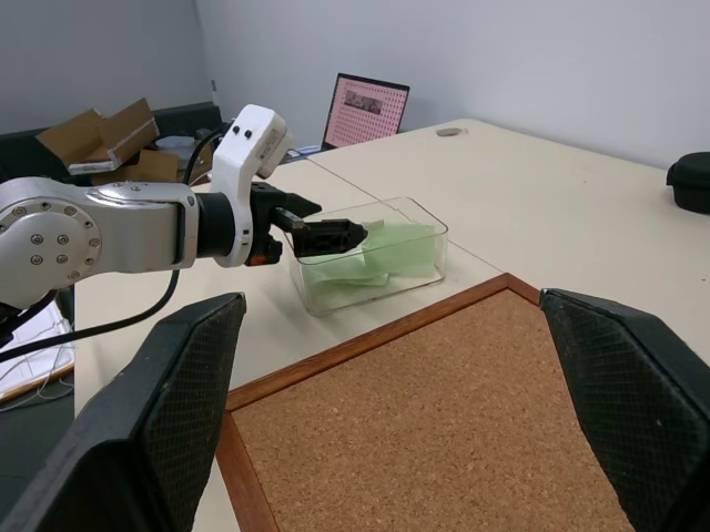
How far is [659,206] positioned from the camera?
51.7cm

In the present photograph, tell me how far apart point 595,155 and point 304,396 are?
62.5 cm

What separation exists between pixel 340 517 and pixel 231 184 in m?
0.22

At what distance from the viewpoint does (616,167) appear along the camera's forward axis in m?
0.63

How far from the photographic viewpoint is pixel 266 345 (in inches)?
14.18

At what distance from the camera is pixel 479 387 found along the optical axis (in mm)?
294

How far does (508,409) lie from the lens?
0.28 metres

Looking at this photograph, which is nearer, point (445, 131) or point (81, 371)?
point (81, 371)

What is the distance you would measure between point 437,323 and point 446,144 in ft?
1.71

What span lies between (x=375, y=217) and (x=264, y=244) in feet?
0.59

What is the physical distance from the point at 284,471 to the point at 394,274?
226 mm

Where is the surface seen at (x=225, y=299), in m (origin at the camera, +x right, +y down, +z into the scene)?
(-0.027, 0.007, 0.094)

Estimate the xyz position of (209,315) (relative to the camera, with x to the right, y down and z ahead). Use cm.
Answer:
(-2.6, 0.9, 8.2)

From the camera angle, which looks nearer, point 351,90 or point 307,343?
point 307,343

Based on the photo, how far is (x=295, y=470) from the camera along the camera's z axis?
0.25 m

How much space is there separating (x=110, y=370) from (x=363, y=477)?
226 mm

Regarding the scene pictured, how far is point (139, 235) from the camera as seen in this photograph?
0.27 metres

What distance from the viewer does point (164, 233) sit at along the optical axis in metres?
0.28

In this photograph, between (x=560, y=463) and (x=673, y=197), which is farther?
(x=673, y=197)

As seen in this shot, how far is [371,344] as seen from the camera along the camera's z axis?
0.34 m

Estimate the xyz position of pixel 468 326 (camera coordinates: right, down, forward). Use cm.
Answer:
(9.6, 4.8, 34.9)

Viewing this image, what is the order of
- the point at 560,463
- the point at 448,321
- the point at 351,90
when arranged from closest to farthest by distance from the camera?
the point at 560,463 < the point at 448,321 < the point at 351,90

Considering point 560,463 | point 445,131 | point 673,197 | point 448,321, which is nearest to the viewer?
point 560,463
